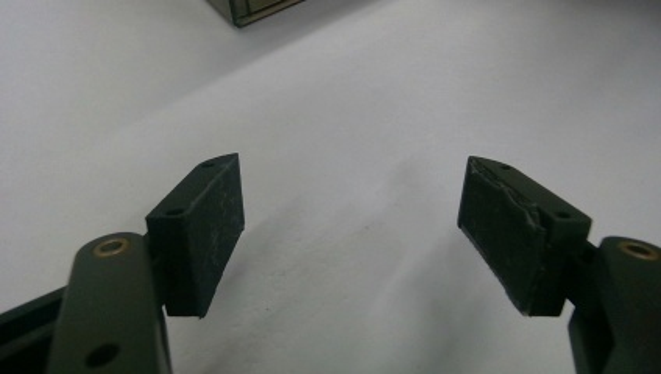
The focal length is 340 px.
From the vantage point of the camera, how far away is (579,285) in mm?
70

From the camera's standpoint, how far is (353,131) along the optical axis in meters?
0.145

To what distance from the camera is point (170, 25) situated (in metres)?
0.171

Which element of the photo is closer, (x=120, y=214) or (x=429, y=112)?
(x=120, y=214)

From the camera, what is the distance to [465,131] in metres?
0.150

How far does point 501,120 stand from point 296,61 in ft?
0.327

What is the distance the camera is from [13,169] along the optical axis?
0.417ft

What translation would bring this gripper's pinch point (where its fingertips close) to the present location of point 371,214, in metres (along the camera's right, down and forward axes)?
(0.011, 0.015, 0.020)

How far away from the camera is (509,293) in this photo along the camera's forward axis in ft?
0.272

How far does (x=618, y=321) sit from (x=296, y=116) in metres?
0.124

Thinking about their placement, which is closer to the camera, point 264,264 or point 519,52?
point 264,264

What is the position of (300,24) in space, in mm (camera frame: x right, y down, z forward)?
(-16, -86, 178)

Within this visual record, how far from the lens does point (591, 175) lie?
14.3 centimetres

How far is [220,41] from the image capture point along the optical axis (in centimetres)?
16.7

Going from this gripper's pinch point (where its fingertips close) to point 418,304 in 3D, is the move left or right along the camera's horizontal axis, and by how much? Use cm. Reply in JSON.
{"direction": "right", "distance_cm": 2.5}

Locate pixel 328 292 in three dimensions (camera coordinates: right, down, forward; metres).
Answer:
(-0.001, 0.035, 0.113)

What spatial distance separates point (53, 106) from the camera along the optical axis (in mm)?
142

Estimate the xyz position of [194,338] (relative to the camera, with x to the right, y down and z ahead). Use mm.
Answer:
(-42, 47, 103)

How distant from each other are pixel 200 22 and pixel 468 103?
0.140 m

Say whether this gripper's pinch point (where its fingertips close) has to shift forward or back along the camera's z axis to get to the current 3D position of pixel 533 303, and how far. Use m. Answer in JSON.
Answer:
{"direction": "back", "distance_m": 0.032}

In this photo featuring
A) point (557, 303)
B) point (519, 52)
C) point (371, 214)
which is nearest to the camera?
point (557, 303)

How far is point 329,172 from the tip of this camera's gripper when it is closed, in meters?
0.028

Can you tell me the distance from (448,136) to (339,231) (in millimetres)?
66

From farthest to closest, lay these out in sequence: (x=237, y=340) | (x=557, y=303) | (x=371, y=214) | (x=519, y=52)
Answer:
1. (x=519, y=52)
2. (x=371, y=214)
3. (x=237, y=340)
4. (x=557, y=303)

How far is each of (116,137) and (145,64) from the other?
43 millimetres

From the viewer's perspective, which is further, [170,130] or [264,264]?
[170,130]
